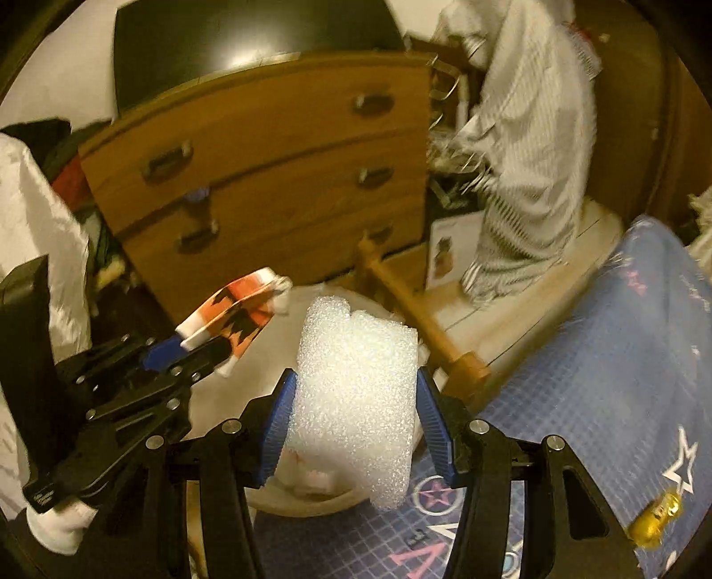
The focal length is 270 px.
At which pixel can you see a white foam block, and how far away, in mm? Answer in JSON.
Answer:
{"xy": [356, 401], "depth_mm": 107}

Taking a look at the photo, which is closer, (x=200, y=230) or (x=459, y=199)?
(x=200, y=230)

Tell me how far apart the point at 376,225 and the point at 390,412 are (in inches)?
30.19

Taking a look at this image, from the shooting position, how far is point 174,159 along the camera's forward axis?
42.0 centimetres

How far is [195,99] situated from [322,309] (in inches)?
21.61

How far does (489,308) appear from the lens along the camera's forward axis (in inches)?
42.18

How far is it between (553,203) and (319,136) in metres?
1.190

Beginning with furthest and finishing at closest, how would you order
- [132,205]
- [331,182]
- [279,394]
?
[331,182] → [132,205] → [279,394]

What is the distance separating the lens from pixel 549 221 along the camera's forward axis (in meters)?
1.083

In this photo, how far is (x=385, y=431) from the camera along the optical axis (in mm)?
99

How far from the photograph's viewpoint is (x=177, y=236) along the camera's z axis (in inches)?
21.06

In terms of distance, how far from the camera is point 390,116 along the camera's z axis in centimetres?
59.3

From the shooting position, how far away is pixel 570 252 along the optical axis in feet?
4.045

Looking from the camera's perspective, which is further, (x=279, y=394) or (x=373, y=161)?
(x=373, y=161)

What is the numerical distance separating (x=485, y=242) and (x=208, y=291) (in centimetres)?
103.2

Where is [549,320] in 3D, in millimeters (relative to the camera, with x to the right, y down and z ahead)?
(883, 91, 1007)

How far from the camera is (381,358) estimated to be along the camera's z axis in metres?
0.120

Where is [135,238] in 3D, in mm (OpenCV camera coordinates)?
(-512, -143, 473)
